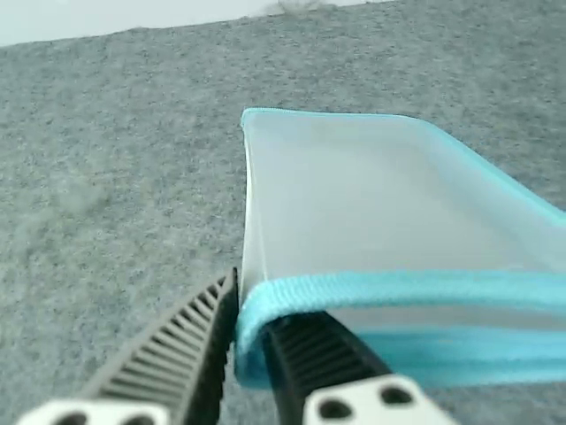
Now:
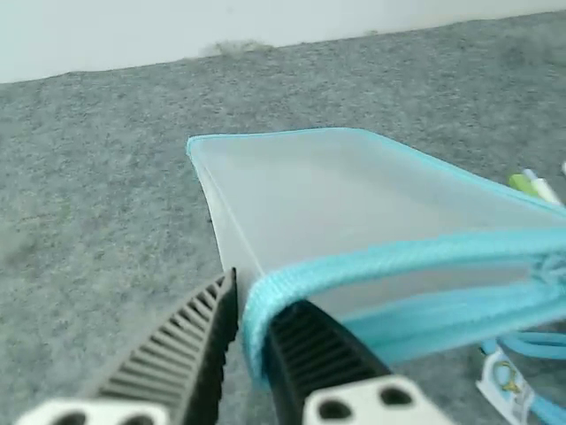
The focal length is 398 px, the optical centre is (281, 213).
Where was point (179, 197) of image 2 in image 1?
[242, 162]
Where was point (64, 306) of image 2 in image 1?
[138, 258]
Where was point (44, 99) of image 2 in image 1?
[110, 56]
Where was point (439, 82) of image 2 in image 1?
[515, 51]
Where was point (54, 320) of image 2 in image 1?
[130, 270]
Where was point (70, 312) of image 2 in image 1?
[144, 263]
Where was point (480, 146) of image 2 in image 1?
[556, 123]
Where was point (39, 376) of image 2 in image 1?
[118, 321]
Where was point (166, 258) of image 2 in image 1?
[231, 221]
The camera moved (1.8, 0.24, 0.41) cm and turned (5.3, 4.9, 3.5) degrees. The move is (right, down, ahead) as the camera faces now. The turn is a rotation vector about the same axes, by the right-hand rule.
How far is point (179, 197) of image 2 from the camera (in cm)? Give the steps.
In image 1: (242, 162)
Lens distortion: small
Without the rotation = (242, 162) rotated by (-5.3, -4.9, -3.5) degrees = (206, 202)
Parallax in x = 206 - 179 = 27 px
Pixels from centre = 206 - 281 = -75 px
Depth = (focal length · move right - pixels from centre · move ahead) / parallax = (398 · 1.8 - (-75) · 0.41) / 27 = (716.4 - (-30.75)) / 27 = 747.15 / 27 = 27.7 cm
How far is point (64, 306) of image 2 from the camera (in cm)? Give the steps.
In image 1: (138, 258)
Lens distortion: small
Without the rotation = (138, 258) rotated by (-5.3, -4.9, -3.5) degrees = (100, 308)
Parallax in x = 100 - 64 = 36 px
Pixels from centre = 100 - 281 = -181 px
Depth = (focal length · move right - pixels from centre · move ahead) / parallax = (398 · 1.8 - (-181) · 0.41) / 36 = (716.4 - (-74.21)) / 36 = 790.61 / 36 = 22.0 cm
